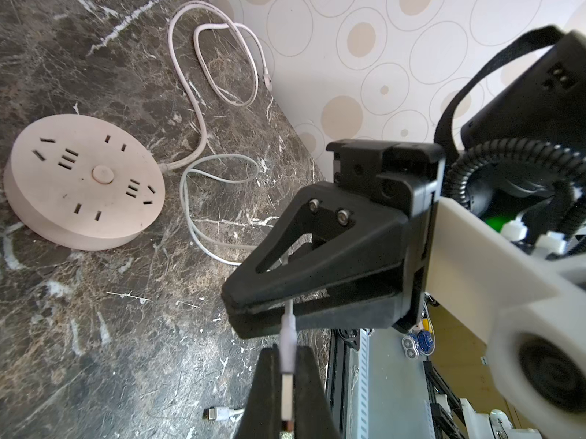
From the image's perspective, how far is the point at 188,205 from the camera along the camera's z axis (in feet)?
0.927

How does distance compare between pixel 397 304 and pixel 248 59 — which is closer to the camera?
pixel 397 304

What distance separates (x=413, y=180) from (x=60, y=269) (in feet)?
0.778

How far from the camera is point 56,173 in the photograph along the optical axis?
167 mm

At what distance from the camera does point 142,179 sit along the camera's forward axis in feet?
0.708

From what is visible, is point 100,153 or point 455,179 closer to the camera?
point 455,179

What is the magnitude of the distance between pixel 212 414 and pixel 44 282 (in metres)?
0.171

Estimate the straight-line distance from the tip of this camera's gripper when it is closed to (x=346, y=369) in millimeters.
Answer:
394

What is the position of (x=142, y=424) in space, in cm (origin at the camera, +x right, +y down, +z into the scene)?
(-11.4, 14.5, 18.3)

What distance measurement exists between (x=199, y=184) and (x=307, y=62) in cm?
42.7

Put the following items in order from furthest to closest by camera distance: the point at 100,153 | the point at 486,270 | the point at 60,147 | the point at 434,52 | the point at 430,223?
1. the point at 434,52
2. the point at 100,153
3. the point at 60,147
4. the point at 430,223
5. the point at 486,270

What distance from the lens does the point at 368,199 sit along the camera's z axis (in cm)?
12.7

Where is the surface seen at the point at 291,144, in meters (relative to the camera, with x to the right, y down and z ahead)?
(-0.005, -0.160, 0.559)

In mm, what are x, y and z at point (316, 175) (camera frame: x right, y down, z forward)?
(57, -103, 617)

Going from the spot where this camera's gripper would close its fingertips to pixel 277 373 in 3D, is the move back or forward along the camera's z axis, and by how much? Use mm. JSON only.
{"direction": "back", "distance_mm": 18}

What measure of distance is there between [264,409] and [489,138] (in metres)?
0.173

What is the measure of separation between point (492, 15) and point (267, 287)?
2.157 ft

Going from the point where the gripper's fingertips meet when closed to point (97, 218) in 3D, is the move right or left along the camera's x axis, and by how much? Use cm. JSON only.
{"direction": "left", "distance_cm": 14.4}

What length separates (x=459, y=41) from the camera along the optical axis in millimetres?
501

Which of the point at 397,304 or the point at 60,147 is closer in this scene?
the point at 397,304

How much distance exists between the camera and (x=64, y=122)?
181 millimetres

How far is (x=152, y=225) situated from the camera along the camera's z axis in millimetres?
239

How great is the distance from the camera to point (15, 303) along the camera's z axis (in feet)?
0.495

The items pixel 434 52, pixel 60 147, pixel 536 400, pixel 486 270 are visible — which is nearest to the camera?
pixel 536 400

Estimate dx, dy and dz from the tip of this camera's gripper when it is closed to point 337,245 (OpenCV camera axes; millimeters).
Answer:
(22, -40, 12)

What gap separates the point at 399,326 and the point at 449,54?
1.921 feet

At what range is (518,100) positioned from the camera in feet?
0.445
